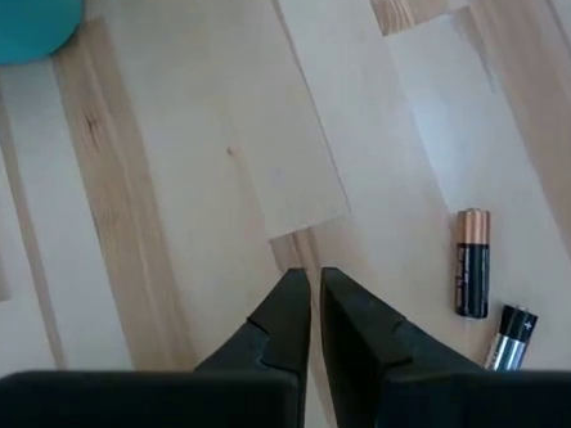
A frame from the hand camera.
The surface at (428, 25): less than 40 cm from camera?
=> Yep
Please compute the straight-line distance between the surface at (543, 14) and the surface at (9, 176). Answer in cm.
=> 29.2 cm
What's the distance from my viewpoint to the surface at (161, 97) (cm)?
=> 22.3 cm
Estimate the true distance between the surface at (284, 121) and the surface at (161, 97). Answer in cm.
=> 6.9 cm
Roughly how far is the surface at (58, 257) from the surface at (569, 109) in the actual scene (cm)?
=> 26.9 cm
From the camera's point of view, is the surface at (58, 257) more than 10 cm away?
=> Yep
